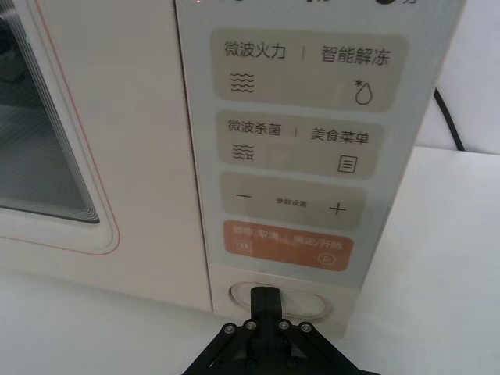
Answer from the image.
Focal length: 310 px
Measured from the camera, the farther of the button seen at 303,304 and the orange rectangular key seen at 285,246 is the button.
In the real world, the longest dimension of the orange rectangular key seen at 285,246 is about 6 centimetres.
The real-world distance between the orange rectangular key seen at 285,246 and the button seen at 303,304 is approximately 5 centimetres.
